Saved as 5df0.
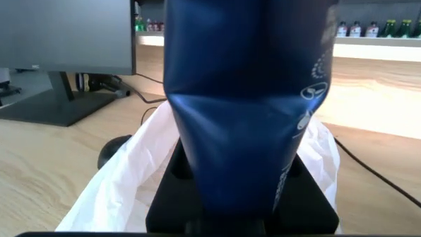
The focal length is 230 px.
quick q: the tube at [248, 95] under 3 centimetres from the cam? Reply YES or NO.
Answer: NO
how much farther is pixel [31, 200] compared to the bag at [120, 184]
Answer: The difference in camera distance, pixel [31, 200] minus the bag at [120, 184], is 5.8 centimetres.
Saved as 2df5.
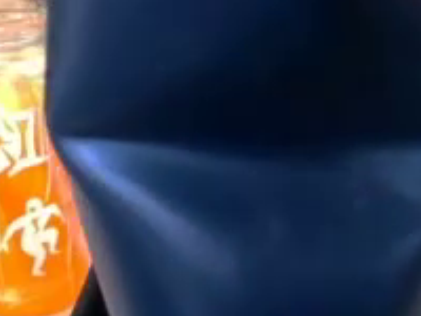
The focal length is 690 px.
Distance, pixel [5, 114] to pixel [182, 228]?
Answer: A straight line from pixel [5, 114] to pixel [182, 228] would be 29.2 centimetres long.
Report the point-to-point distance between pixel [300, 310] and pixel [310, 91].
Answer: Measured in 3D, the distance from pixel [300, 310] to pixel [310, 91] is 1.7 centimetres.
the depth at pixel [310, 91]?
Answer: The camera sees pixel [310, 91] at a depth of 4.6 centimetres.
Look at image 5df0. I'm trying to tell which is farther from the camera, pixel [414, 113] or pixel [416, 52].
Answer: In terms of distance to the camera, between pixel [414, 113] and pixel [416, 52] the larger belongs to pixel [414, 113].
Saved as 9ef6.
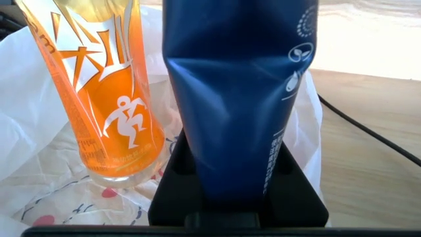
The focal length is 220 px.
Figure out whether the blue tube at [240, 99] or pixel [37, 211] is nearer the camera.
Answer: Checking pixel [37, 211] against the blue tube at [240, 99], the one with less depth is the blue tube at [240, 99].
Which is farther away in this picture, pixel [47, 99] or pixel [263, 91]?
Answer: From the camera's viewpoint, the farther of pixel [47, 99] and pixel [263, 91] is pixel [47, 99].
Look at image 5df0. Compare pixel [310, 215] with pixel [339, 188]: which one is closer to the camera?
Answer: From the camera's viewpoint, the closer of pixel [310, 215] and pixel [339, 188] is pixel [310, 215].
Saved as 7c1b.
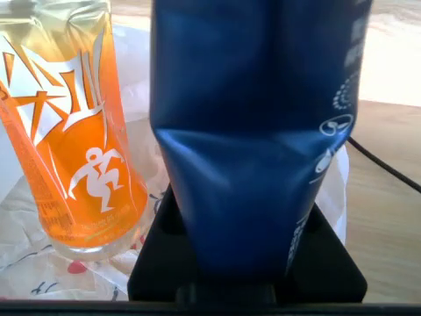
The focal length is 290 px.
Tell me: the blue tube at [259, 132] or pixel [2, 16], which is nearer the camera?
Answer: Of the blue tube at [259, 132] and pixel [2, 16], the one in front from the camera's view is the blue tube at [259, 132].
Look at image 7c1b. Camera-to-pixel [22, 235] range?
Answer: The picture puts pixel [22, 235] at a depth of 19.8 centimetres.
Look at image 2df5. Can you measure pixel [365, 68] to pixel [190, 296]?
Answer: The estimated distance from pixel [190, 296] to pixel [365, 68] is 2.1 centimetres.
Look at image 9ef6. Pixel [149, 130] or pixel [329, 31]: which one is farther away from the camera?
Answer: Between pixel [149, 130] and pixel [329, 31], the more distant from the lens is pixel [329, 31].
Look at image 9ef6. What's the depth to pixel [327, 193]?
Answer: Pixel [327, 193] sits 18.3 centimetres from the camera.
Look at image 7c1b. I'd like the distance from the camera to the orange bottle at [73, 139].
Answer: The distance between the lens and the orange bottle at [73, 139] is 14.1 centimetres.
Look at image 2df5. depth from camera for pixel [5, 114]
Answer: Pixel [5, 114] is at a depth of 32.5 centimetres.
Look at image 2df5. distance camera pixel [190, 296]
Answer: The distance between the lens and pixel [190, 296] is 5.2 centimetres.
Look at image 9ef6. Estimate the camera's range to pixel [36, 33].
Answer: Pixel [36, 33] appears at a camera distance of 10.6 centimetres.
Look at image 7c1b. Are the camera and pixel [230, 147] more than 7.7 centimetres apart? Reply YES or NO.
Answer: NO
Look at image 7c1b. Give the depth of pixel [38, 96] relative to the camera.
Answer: The camera depth at pixel [38, 96] is 12.2 centimetres.
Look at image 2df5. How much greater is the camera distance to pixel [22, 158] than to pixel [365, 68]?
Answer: Pixel [22, 158] is farther from the camera than pixel [365, 68] by 29.1 centimetres.
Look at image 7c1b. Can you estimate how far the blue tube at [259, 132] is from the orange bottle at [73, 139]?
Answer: The distance from the orange bottle at [73, 139] to the blue tube at [259, 132] is 12.0 centimetres.
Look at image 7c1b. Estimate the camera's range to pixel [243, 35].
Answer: Pixel [243, 35] lies at roughly 4.1 centimetres from the camera.
